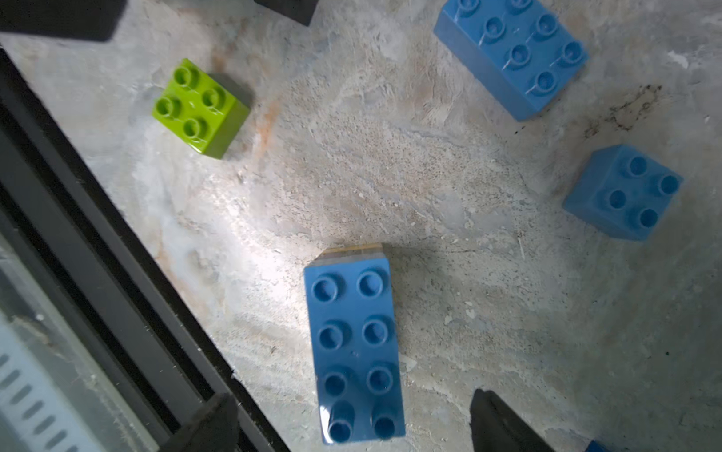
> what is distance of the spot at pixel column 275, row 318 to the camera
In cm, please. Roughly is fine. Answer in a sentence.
The image puts the spot at pixel column 275, row 318 at a depth of 17 centimeters.
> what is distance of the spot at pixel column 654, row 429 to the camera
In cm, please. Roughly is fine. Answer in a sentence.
The image puts the spot at pixel column 654, row 429 at a depth of 17 centimeters.
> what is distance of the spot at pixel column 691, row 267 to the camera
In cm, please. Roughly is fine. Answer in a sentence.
The image puts the spot at pixel column 691, row 267 at a depth of 17 centimeters.
